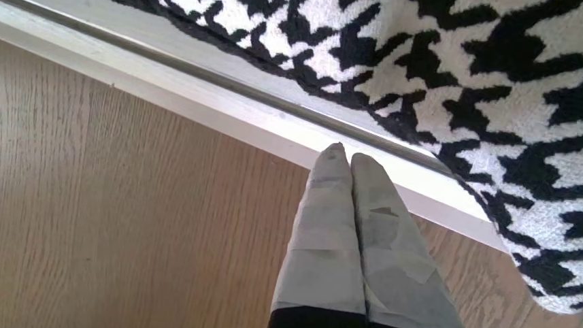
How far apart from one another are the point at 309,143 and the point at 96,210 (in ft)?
0.76

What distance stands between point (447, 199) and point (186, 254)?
225 mm

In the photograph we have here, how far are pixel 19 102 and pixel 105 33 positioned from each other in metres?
0.14

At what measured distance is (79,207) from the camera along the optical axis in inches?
16.45

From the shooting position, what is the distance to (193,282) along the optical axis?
0.39 metres

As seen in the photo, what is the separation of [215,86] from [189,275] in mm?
176

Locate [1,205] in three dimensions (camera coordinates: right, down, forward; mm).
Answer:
(-306, 43, 465)

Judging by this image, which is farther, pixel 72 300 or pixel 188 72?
pixel 72 300

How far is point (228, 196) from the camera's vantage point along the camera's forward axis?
1.131 ft

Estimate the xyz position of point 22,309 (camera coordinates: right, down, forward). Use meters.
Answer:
(-0.315, 0.170, 0.509)

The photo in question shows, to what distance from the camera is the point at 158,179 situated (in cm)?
36.7

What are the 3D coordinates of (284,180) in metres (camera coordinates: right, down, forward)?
(-0.005, 0.012, 0.323)

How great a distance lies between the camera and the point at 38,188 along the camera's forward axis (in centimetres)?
43.3

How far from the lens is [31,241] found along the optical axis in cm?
46.4

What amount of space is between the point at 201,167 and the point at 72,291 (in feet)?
0.78

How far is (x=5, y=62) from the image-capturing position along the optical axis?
40.3cm

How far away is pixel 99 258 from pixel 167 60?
0.22 m

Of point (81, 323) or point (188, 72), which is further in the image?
point (81, 323)

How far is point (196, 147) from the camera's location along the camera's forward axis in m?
0.35

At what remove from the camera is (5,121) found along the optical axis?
42.4cm

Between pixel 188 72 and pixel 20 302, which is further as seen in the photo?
pixel 20 302
